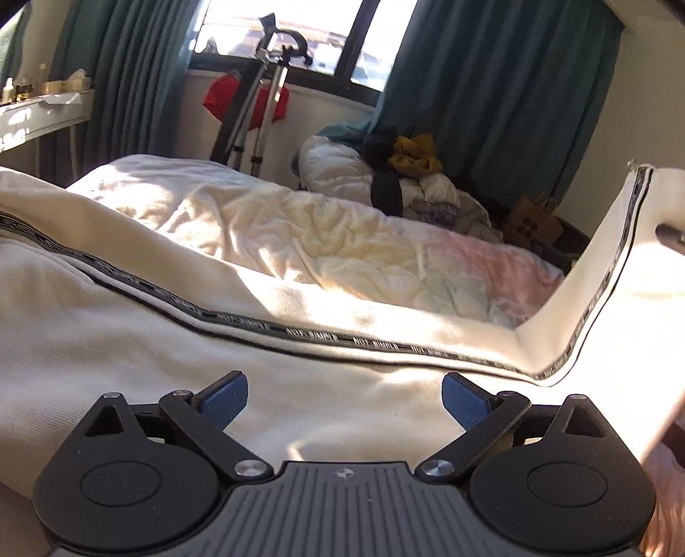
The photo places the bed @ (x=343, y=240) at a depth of 0.5 m.
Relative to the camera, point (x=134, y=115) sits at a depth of 1.1 m.
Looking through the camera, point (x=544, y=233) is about 1.5 m away.
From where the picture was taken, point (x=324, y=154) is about 1.1 m away.
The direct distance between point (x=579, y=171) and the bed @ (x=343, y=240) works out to 2.0 m.
